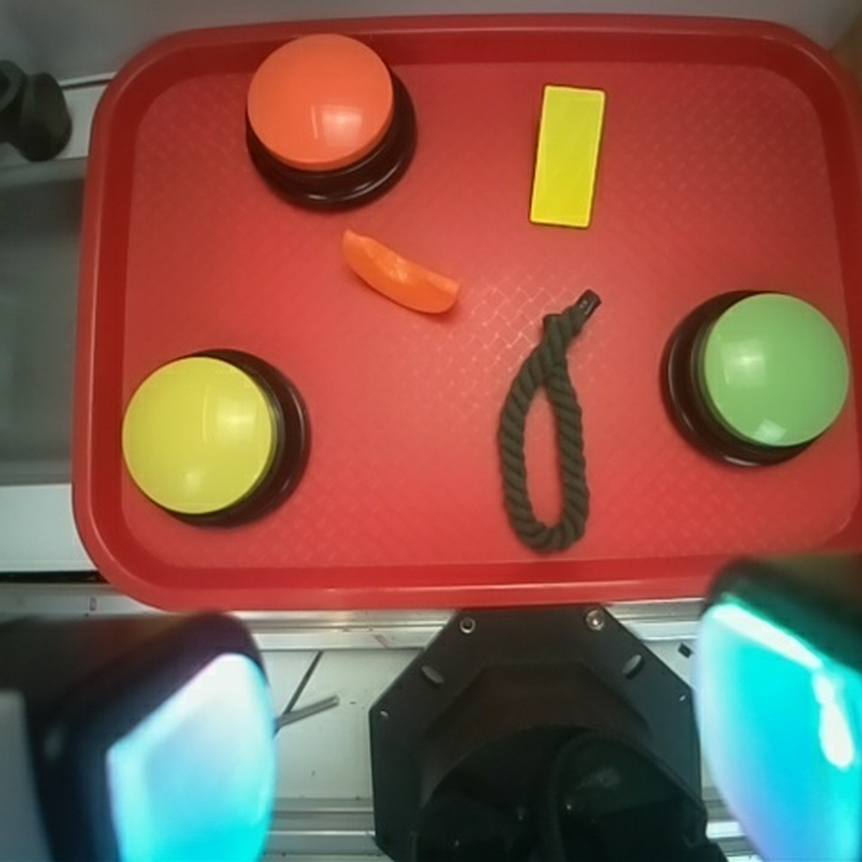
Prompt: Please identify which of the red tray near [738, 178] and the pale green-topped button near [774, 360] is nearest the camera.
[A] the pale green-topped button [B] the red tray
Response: [A] the pale green-topped button

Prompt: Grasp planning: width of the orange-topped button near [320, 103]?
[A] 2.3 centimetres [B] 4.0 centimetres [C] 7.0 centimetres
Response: [C] 7.0 centimetres

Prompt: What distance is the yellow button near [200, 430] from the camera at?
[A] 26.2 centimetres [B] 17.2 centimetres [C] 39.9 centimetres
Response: [A] 26.2 centimetres

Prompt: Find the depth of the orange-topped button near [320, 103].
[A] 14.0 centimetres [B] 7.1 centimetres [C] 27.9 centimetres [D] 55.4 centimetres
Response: [C] 27.9 centimetres

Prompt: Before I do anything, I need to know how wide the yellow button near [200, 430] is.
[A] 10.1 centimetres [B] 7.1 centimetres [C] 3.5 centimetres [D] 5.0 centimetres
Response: [B] 7.1 centimetres

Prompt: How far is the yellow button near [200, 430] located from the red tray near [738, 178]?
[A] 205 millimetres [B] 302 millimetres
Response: [B] 302 millimetres

